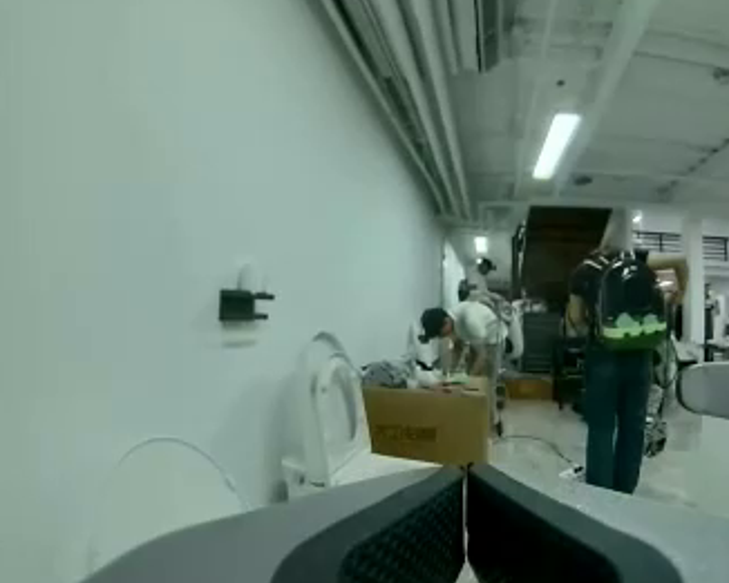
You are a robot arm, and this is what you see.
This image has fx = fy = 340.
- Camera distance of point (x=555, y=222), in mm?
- 4189mm
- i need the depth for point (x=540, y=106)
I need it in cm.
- 231.8cm
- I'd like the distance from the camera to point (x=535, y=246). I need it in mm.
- 4364mm
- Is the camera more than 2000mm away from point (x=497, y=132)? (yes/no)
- Yes
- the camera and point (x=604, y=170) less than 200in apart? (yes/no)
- Yes
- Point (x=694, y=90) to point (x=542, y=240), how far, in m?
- 2.863m
